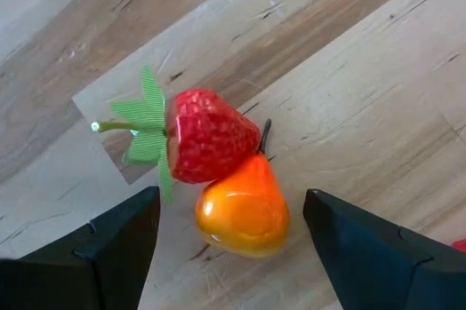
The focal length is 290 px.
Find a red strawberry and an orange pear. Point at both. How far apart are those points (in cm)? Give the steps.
Red strawberry: at (212, 137), depth ≈ 8.7 cm
Orange pear: at (244, 213), depth ≈ 8.3 cm
Gap in the image plane ≈ 2.4 cm
Depth gap = 8.7 - 8.3 = 0.4 cm
Straight-line distance = √(gap in the image plane² + depth gap²) = √(2.4² + 0.4²) = 2.4 cm
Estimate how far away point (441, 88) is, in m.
0.108
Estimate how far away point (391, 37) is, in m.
0.110
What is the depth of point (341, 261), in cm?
8.0
